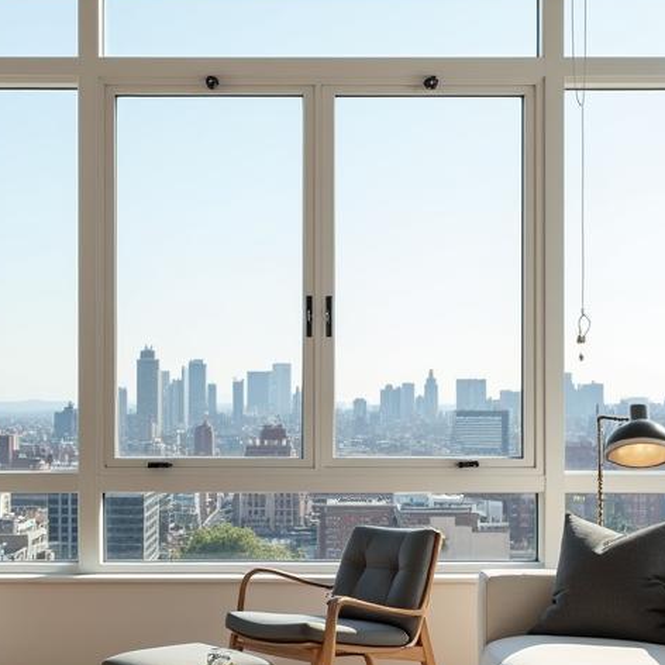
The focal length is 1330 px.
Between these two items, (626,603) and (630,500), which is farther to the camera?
(630,500)

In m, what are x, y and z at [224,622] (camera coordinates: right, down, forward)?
(-0.46, 1.24, 5.64)

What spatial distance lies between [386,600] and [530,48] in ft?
8.57

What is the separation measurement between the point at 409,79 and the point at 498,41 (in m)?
0.44

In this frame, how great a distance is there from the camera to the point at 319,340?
603 centimetres

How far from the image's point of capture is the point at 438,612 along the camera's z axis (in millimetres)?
5816

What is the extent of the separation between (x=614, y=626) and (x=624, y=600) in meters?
0.09

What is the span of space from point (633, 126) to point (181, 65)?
81.3 inches

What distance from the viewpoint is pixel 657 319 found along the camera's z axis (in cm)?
609

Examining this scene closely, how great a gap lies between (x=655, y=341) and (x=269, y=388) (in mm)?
1752

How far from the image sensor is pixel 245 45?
19.9 ft

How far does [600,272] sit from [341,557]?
1735 mm

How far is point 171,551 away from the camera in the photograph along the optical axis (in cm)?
596

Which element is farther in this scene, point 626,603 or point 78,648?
point 78,648

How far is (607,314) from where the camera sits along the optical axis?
239 inches

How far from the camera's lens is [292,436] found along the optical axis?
603cm

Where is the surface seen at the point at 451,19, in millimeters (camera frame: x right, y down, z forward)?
(535, -1415, 6133)

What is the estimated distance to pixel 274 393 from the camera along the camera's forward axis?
604 cm

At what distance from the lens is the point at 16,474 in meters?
5.93

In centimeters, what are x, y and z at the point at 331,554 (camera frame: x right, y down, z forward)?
(0, 101, 600)
